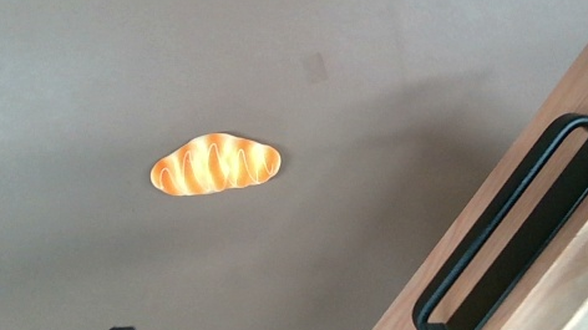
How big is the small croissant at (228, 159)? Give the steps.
Real size ≈ 13.4 cm
Endpoints: (151, 174), (276, 151)
Size in the image = sqrt((276 - 151)^2 + (174 - 151)^2) = 127 px
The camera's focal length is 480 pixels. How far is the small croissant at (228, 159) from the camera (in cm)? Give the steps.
Distance from the camera = focal length * real size / size in the image = 480 * 13.4 / 127 = 50.6 cm
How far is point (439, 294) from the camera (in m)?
0.288
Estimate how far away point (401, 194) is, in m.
0.551
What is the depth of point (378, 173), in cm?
54.5
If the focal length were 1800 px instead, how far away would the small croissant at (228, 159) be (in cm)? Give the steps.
Distance from the camera = focal length * real size / size in the image = 1800 * 13.4 / 127 = 189.9 cm
